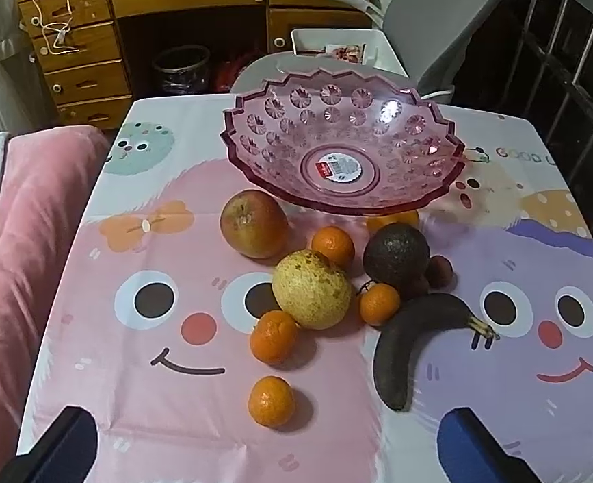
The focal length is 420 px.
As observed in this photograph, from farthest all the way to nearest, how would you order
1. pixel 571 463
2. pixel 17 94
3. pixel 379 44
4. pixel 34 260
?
1. pixel 17 94
2. pixel 379 44
3. pixel 34 260
4. pixel 571 463

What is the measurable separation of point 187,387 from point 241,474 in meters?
0.092

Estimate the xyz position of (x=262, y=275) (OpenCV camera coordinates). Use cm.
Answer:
(-3.4, 3.4, 42.3)

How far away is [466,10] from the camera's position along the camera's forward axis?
0.623m

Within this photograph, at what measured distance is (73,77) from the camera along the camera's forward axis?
4.276 ft

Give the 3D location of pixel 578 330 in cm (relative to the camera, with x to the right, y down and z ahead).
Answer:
(32.2, 8.8, 39.1)

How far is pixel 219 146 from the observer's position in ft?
1.800

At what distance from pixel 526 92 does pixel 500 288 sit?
0.647 metres

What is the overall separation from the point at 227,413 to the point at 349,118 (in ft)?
1.341

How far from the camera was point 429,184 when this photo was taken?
44.3 cm

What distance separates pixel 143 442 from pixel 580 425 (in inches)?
16.64

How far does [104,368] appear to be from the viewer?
1.157 ft

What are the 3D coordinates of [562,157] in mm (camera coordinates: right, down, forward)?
(534, -182, 714)

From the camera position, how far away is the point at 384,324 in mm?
375

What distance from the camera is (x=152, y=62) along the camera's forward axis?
60.74 inches

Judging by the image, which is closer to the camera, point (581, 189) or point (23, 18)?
point (581, 189)

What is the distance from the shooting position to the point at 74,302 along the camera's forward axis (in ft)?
1.303

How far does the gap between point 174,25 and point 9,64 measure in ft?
2.289

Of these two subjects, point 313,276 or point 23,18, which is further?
point 23,18

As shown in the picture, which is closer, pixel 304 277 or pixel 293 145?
pixel 304 277

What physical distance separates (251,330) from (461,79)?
930mm

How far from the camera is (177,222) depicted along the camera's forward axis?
46.6 cm

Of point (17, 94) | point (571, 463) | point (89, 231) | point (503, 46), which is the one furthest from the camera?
point (17, 94)
